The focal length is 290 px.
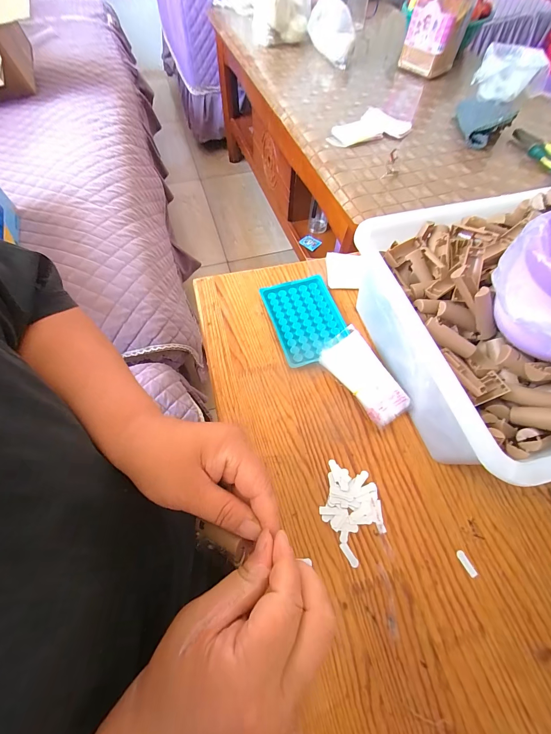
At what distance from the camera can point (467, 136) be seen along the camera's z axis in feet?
2.177

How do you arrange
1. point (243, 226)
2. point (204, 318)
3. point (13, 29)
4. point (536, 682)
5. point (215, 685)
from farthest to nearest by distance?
point (243, 226) → point (13, 29) → point (204, 318) → point (536, 682) → point (215, 685)

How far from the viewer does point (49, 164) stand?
67.1cm

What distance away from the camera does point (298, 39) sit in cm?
94.0

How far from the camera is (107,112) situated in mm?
833

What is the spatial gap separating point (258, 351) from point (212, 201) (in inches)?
50.76

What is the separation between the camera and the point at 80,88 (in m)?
0.880

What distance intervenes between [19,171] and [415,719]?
1.094m

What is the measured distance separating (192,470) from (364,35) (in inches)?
67.79

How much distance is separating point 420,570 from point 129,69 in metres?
1.642

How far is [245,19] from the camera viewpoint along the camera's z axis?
112.9 centimetres

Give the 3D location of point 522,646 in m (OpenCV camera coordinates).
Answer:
(0.212, 0.240, 0.248)

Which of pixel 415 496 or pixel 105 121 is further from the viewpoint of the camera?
pixel 105 121

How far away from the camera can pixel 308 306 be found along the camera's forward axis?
15.89 inches

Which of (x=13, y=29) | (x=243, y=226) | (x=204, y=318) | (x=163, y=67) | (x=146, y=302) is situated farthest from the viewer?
(x=163, y=67)

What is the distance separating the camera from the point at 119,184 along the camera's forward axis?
2.291 feet

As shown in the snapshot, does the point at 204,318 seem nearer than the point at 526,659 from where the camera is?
No

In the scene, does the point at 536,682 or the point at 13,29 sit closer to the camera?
the point at 536,682

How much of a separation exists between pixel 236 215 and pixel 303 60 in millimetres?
572

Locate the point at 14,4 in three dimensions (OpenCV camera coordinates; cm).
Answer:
(-68.2, -94.8, 75.4)

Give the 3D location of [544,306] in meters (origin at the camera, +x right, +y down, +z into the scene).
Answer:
(0.192, -0.043, 0.206)

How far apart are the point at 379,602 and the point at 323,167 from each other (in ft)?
2.475

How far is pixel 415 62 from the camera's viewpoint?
0.843 meters
